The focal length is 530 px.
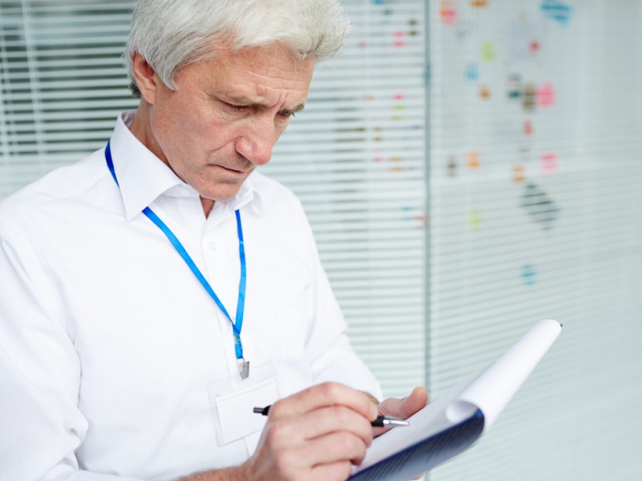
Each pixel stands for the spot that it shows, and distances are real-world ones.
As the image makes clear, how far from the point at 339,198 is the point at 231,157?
3.68ft

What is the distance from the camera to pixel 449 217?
2.20m

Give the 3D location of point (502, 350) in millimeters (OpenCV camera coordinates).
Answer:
(809, 493, 2371)

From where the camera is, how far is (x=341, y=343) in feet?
4.57

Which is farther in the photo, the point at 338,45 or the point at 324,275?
the point at 324,275

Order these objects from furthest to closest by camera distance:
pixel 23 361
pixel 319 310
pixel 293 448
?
1. pixel 319 310
2. pixel 23 361
3. pixel 293 448

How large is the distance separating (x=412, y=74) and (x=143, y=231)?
1.36 meters

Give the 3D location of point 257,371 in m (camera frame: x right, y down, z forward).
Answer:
(-0.13, 0.28, 1.12)

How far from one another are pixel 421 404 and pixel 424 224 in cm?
130

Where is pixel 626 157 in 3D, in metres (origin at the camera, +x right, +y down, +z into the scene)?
(1.43, -0.39, 2.49)

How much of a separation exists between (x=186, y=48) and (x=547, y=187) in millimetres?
1922

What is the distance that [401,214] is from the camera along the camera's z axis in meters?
2.15

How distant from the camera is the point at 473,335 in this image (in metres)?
2.32

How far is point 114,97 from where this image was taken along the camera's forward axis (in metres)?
1.87

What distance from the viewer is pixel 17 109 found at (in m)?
1.81

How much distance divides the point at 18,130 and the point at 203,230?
3.66 feet

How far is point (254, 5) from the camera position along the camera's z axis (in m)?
0.87

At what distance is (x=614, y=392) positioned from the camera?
2.67 metres

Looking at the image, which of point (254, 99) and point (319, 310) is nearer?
point (254, 99)

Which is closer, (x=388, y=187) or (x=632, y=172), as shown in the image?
(x=388, y=187)

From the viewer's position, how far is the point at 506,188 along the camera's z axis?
227 centimetres

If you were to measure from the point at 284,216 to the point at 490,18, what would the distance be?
4.37 feet

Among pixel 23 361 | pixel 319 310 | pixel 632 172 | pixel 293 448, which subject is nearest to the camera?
pixel 293 448
